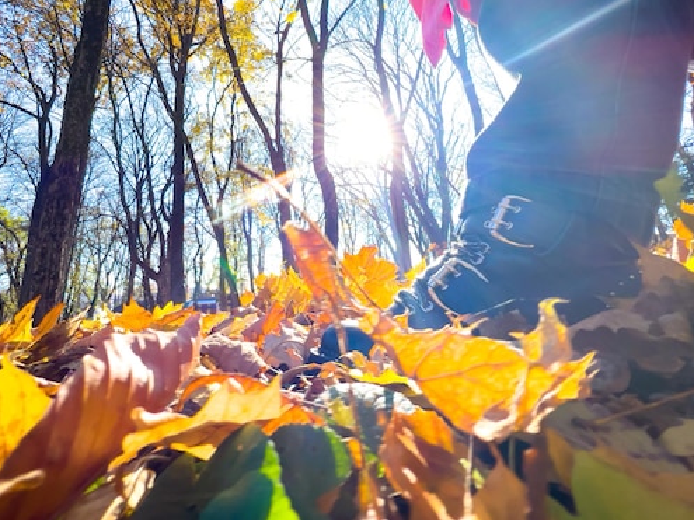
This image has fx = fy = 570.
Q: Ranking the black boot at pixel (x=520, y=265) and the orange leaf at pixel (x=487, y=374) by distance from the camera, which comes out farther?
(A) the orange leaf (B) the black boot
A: B
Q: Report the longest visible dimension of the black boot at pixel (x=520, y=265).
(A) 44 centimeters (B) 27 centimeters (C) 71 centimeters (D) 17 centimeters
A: B
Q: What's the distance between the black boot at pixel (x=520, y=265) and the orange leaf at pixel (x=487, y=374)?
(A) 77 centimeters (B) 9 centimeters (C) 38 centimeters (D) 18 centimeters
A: C
